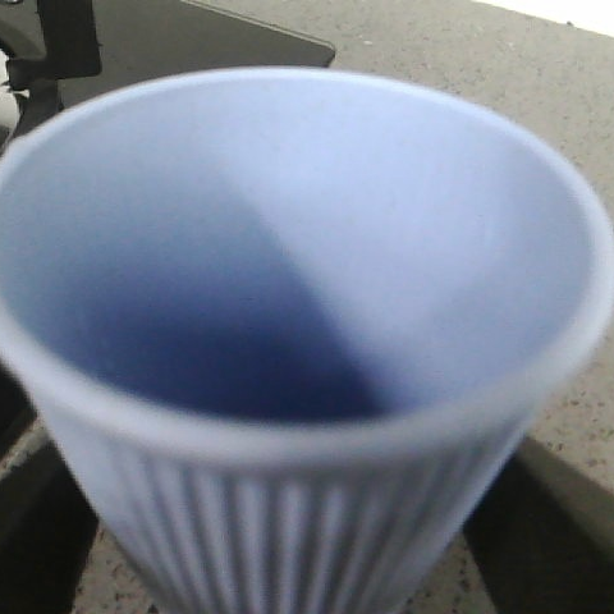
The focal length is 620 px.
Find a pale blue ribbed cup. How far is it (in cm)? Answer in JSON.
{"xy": [284, 299], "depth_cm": 14.5}
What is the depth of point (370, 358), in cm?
14.0
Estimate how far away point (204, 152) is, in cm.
12.6
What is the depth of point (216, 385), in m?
0.14
